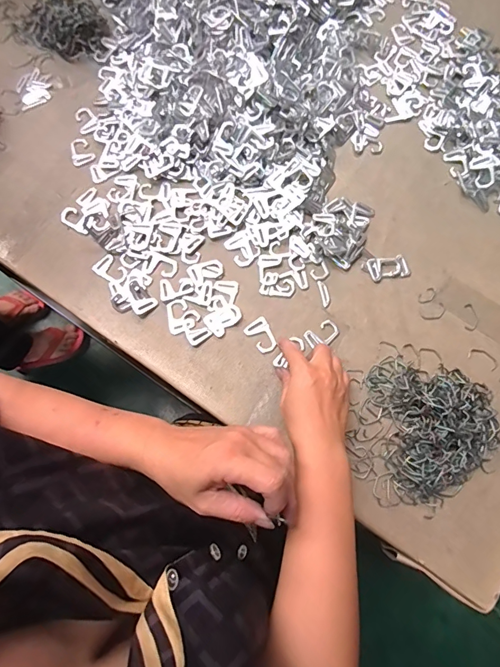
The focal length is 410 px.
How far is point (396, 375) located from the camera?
485 millimetres

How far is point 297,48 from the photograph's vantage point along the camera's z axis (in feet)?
1.983

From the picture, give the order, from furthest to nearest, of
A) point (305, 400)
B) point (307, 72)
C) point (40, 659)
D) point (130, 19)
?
point (130, 19), point (307, 72), point (305, 400), point (40, 659)

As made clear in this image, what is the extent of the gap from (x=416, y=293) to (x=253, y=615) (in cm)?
40.0

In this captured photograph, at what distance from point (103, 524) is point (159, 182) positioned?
442 mm

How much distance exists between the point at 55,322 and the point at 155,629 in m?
1.289

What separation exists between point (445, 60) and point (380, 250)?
0.362 metres

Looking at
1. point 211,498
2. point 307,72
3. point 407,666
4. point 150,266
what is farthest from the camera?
point 407,666

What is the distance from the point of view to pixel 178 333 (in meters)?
0.503

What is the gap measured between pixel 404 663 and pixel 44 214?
4.649ft

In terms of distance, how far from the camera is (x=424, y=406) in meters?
0.462

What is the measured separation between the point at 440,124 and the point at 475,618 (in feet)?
4.251

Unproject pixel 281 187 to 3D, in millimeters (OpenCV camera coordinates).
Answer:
(42, -193, 549)

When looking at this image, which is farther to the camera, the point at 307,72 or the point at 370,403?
the point at 307,72

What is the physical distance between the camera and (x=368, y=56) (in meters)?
0.640

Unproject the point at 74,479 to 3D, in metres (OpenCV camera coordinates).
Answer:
(-0.119, 0.100, 0.285)

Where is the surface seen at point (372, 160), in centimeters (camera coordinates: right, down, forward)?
(17.6, -24.7, 59.0)

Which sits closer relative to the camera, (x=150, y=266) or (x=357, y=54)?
(x=150, y=266)

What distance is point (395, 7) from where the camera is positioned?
26.96 inches

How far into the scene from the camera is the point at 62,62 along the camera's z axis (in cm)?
63.5

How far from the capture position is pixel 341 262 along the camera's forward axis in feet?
1.740

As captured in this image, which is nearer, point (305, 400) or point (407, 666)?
point (305, 400)

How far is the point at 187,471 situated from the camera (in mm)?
320
